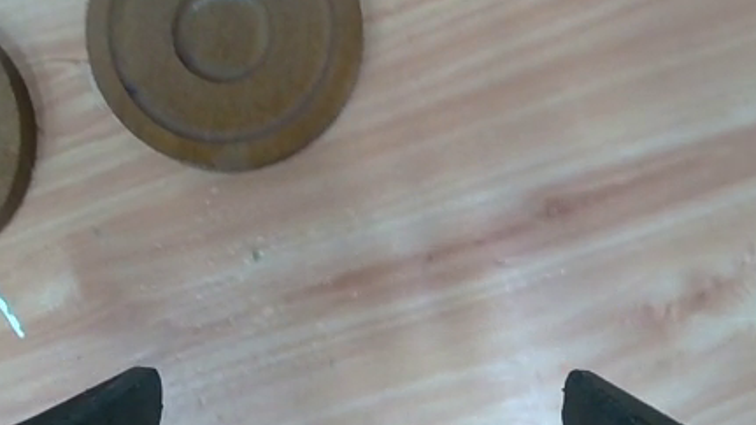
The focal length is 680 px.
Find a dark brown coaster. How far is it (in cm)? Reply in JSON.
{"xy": [227, 9], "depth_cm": 26.8}
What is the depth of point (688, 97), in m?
0.28
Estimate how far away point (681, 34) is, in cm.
27.5
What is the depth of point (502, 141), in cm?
27.7
